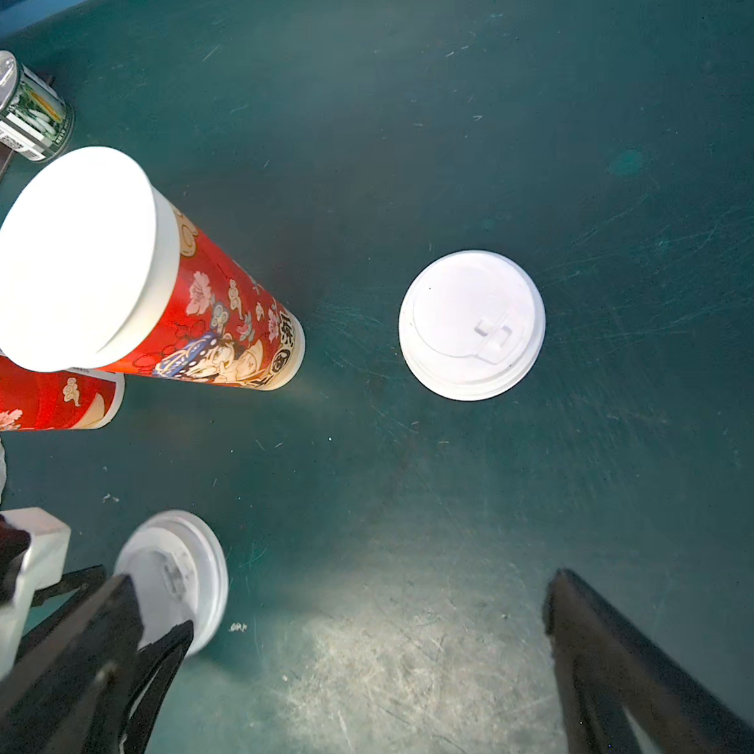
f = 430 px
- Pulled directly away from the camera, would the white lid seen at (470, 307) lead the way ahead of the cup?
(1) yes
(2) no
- 1
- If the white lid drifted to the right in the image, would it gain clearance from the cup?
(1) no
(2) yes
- 2
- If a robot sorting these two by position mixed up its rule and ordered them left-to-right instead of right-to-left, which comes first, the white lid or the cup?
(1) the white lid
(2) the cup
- 2
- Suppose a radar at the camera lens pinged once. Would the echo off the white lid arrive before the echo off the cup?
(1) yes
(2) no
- 2
